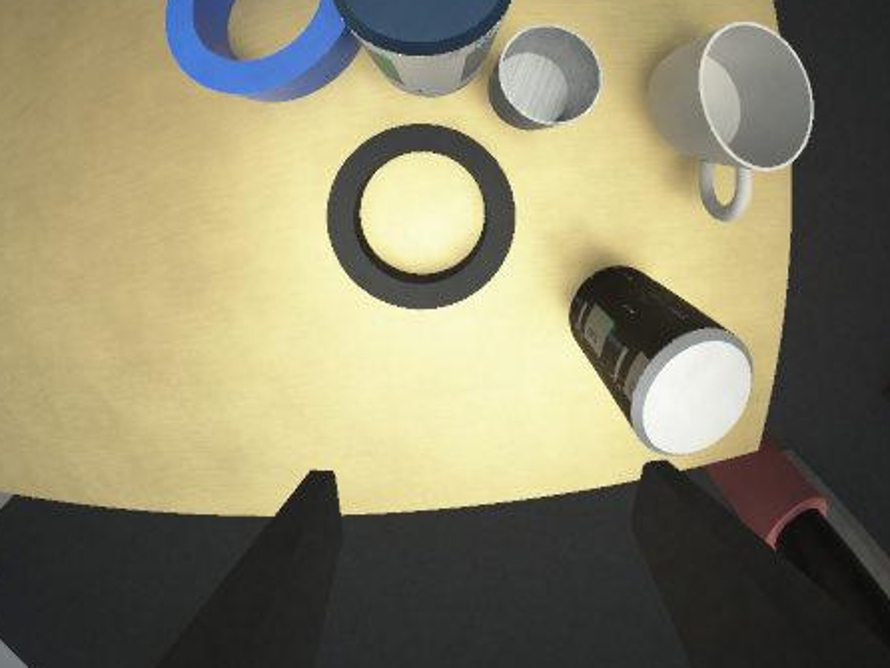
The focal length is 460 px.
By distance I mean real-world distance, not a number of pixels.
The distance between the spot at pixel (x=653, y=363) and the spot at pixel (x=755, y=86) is 8.0 inches.
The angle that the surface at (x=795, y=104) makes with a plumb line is 1 degree.
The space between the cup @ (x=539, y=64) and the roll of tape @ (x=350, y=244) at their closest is 0.8 inches.
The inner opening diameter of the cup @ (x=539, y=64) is 1.9 inches.
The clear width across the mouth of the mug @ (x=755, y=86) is 3.0 inches.
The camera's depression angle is 68 degrees.
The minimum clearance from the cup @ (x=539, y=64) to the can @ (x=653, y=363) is 3.7 inches.
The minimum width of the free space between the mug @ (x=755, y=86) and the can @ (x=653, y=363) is 2.1 inches.
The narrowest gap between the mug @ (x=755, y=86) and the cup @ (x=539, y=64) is 1.9 inches.
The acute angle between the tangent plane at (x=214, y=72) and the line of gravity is 90 degrees.
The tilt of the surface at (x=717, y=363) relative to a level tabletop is 0 degrees.
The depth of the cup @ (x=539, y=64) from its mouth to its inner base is 2.2 inches.
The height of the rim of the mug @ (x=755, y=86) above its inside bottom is 2.7 inches.
